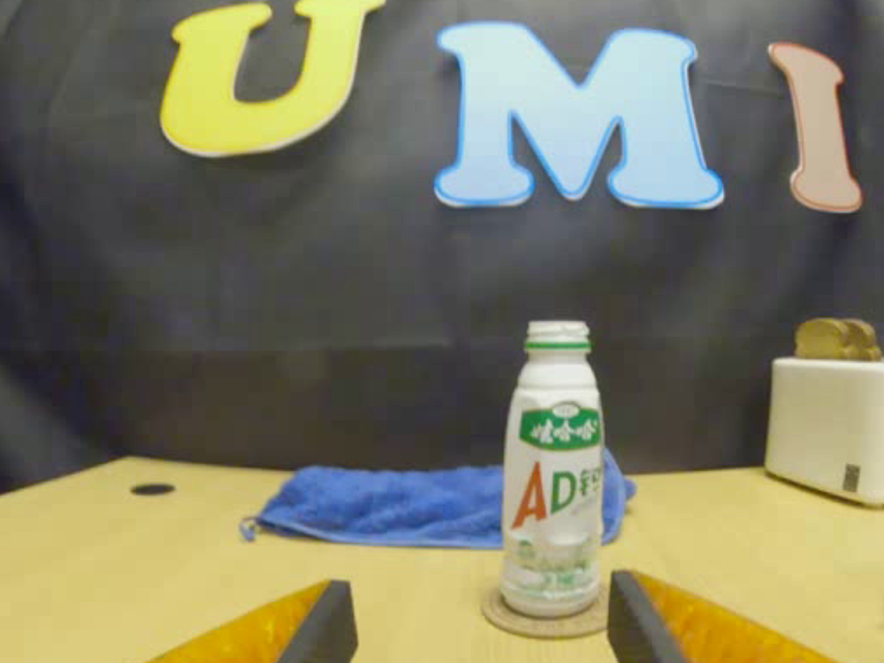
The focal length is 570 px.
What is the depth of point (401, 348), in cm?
69.9
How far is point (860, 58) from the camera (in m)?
0.692
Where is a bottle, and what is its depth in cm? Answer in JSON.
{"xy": [551, 444], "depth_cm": 31.0}
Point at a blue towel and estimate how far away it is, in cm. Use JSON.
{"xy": [342, 505], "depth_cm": 48.9}
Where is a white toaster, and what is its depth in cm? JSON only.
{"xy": [855, 430], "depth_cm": 50.1}
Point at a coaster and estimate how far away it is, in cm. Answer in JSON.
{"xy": [506, 618], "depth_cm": 31.5}
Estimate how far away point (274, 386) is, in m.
0.698
